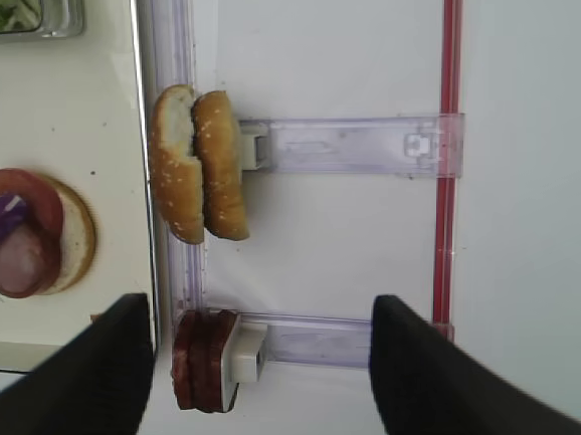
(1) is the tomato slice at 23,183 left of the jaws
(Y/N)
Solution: Y
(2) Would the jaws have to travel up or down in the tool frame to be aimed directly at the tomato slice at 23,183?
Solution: down
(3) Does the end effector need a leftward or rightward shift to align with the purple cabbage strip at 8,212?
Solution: left
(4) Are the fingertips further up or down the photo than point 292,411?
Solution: up
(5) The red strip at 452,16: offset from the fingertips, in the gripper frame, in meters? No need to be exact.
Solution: right by 0.11 meters, then up by 0.07 meters, then forward by 0.20 meters
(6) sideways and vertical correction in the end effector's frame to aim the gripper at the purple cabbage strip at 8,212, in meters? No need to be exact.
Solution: left by 0.16 meters, then down by 0.05 meters
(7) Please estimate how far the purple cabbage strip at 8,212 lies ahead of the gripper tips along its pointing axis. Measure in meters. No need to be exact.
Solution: 0.19 meters
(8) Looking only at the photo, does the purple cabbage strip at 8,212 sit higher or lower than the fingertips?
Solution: higher
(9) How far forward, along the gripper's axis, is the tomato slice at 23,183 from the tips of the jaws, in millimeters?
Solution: 205 millimeters
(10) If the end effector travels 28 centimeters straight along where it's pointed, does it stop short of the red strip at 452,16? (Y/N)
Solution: N
